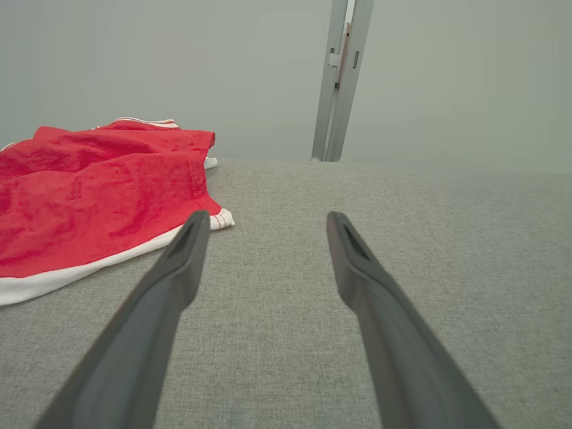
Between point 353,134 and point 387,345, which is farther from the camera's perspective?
point 353,134

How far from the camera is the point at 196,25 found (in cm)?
58.4

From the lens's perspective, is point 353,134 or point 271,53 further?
point 353,134

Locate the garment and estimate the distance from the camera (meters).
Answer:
[50, 202], 0.242 meters

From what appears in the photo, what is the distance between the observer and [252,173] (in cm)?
39.9

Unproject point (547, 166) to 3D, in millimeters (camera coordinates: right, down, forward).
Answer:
(730, -134, 848)

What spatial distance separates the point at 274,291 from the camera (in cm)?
23.1

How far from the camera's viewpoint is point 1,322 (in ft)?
0.610

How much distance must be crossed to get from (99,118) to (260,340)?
722 millimetres

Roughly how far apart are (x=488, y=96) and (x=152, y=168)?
0.793 metres

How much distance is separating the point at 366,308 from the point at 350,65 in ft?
2.280

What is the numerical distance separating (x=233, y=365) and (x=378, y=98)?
2.249 ft

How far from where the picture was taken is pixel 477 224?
1.090ft

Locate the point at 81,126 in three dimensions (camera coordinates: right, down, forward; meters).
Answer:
(-0.513, -0.223, 0.675)

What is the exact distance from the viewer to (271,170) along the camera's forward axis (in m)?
0.413

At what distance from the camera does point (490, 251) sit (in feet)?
0.970

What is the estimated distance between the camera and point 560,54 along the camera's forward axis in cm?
67.8

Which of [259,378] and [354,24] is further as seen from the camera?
[354,24]
